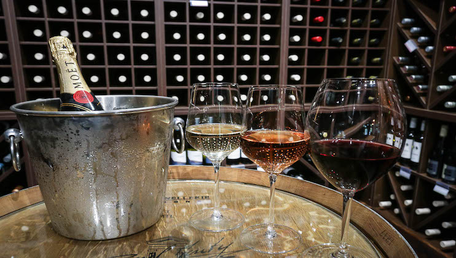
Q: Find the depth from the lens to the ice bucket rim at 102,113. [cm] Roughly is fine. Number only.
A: 44
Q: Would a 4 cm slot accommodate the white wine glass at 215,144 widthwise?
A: No
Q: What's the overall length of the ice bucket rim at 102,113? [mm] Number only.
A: 204
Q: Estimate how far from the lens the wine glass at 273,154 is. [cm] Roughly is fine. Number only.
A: 49
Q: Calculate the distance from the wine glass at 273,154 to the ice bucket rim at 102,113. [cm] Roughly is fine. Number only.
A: 22
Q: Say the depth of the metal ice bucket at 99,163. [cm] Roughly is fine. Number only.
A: 46
